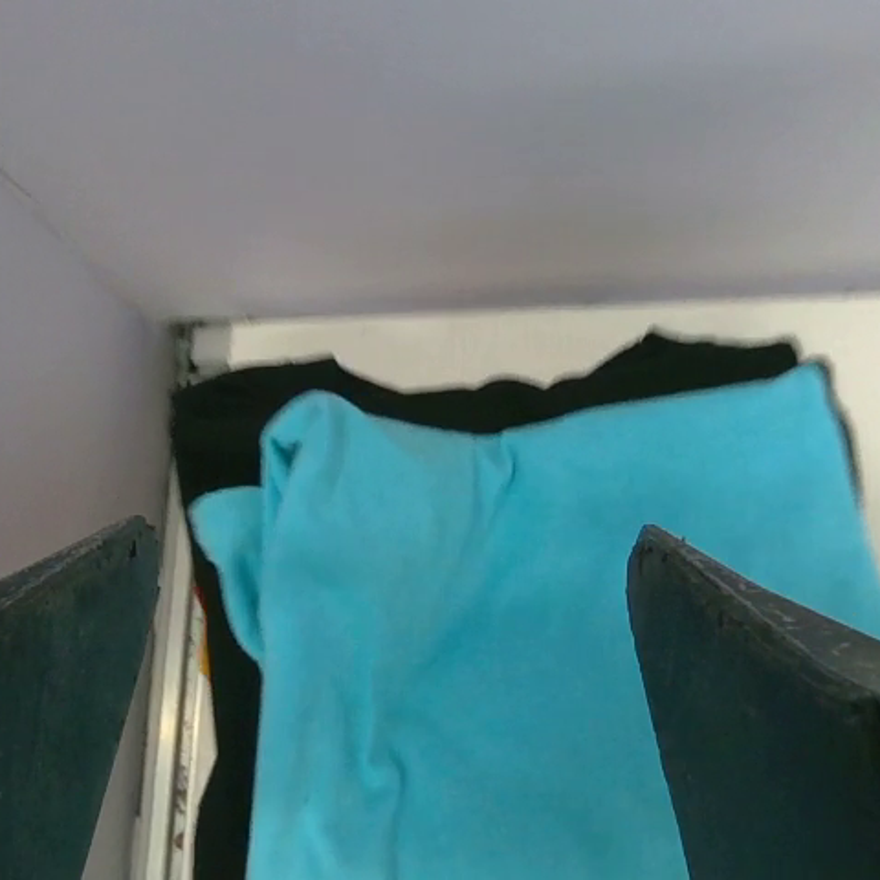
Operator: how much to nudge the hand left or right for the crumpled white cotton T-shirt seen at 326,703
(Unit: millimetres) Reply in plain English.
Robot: No crumpled white cotton T-shirt in view, so I can't say.
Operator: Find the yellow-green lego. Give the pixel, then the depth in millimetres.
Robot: This photo doesn't show any yellow-green lego.
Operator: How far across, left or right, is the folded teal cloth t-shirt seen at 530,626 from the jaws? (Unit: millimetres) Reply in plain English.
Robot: To line the gripper up with the folded teal cloth t-shirt seen at 530,626, it needs to move 43 millimetres right.
